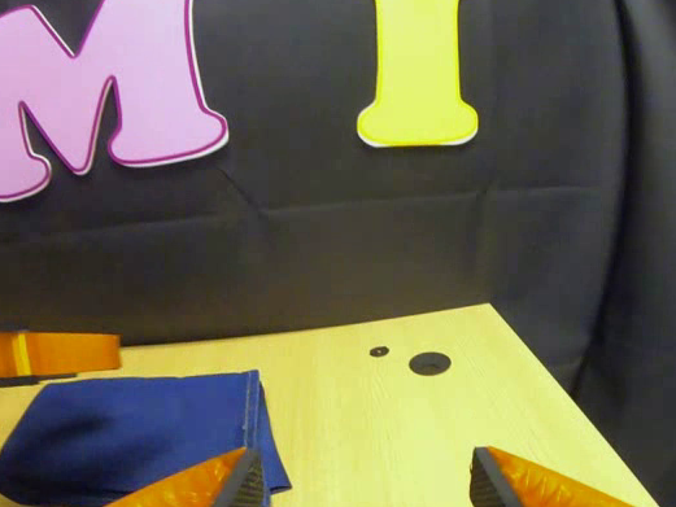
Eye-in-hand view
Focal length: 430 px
(1) How much is the distance from the spot at [319, 280] to the spot at [206, 84] in metres?
Solution: 0.325
(2) Where along the depth axis is the spot at [622, 427], counting from the camera in metres?
Solution: 0.546
(3) Need to know the nearer one: the spot at [436, 463] or the spot at [319, 280].
Solution: spot at [436, 463]
(4) The spot at [206, 84] — depth in metres?
Solution: 0.425
(5) If you measured from the camera, how much farther would the spot at [87, 231] be than the spot at [104, 121] in metres?
Solution: 0.065
